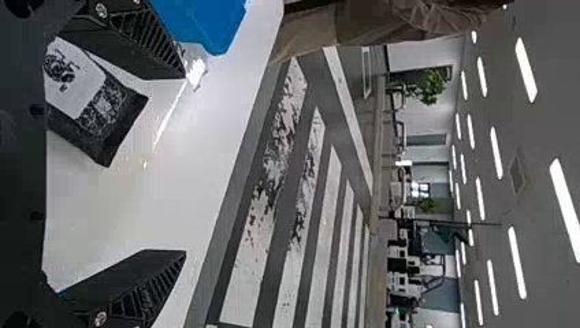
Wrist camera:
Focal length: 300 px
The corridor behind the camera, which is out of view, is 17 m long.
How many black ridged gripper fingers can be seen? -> Two fingers
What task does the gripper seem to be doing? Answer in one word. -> Grasping
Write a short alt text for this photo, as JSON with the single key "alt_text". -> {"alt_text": "Sideways view from a gripper over a white surface, with a large room with a striped floor and ceiling lights beyond"}
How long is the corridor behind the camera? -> The corridor behind the camera is 17 m long.
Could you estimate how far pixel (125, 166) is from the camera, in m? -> 0.32 m
